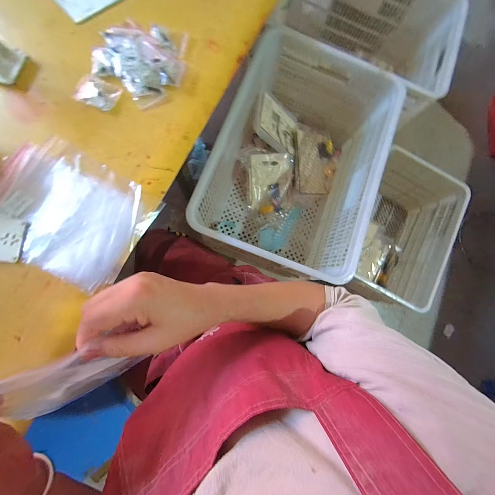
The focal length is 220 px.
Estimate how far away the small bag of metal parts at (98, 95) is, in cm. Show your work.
Endpoints: (78, 84), (118, 101)
Real size ≈ 8.4 cm
Apparent size = √((118 - 78)² + (101 - 84)²) = 43 px
Distance = focal length × real size / apparent size = 220 × 8.4 / 43 = 43.0 cm
